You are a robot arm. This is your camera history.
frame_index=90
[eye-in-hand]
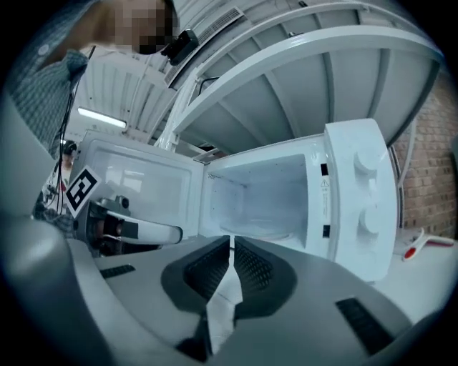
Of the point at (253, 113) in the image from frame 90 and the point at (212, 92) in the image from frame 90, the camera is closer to the point at (212, 92) in the image from frame 90.
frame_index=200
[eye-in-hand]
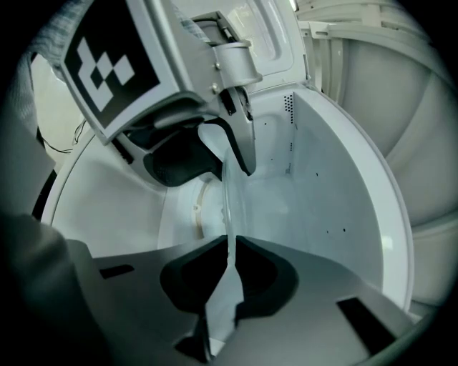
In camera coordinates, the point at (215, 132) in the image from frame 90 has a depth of 0.41 metres.
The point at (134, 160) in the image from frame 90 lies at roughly 0.21 metres from the camera.
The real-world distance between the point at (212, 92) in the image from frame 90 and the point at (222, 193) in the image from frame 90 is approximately 0.33 metres.
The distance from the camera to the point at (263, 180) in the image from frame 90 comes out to 0.46 metres.
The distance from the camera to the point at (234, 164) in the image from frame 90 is 0.29 metres.
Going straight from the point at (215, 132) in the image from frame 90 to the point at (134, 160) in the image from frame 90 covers 0.31 metres.
